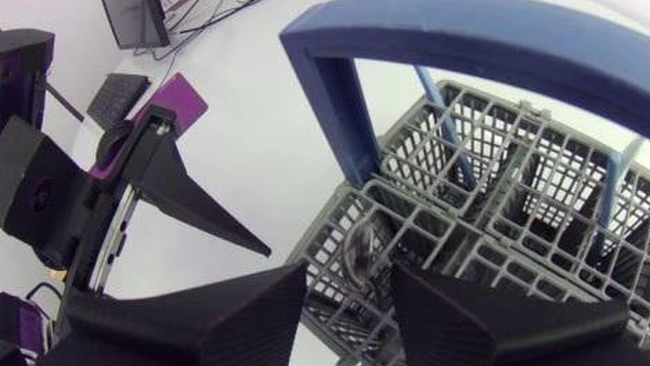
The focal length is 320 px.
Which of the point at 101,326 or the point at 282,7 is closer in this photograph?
the point at 101,326

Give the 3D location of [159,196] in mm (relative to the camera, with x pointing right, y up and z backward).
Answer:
(-83, -7, -142)

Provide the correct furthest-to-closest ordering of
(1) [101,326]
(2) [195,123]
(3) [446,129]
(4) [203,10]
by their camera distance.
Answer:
(4) [203,10] > (2) [195,123] > (3) [446,129] > (1) [101,326]

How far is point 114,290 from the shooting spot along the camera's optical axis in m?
0.359

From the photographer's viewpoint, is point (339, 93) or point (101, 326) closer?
point (101, 326)

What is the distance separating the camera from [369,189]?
0.145 m

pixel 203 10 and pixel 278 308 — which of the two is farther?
pixel 203 10

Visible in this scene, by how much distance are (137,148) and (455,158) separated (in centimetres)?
16.2

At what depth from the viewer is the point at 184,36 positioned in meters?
0.778

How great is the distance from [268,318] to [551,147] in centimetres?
14.5

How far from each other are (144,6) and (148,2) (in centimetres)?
3.0

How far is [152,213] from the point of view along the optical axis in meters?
0.400

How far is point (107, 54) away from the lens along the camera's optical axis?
1.864 meters

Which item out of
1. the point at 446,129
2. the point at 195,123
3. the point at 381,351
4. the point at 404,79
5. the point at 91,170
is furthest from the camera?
the point at 91,170

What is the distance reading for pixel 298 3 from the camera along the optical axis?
58.5 centimetres

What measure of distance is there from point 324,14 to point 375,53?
2.0 centimetres

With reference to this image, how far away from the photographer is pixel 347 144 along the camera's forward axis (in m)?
0.122

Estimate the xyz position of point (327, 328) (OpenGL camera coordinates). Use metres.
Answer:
(0.000, -0.059, -0.119)

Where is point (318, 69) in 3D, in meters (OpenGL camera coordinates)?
(-0.002, 0.032, -0.086)

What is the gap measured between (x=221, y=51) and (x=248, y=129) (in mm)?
296

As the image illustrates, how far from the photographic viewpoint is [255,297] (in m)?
0.078

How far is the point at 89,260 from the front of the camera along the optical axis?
12.4 cm

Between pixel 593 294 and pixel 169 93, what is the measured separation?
0.700 meters
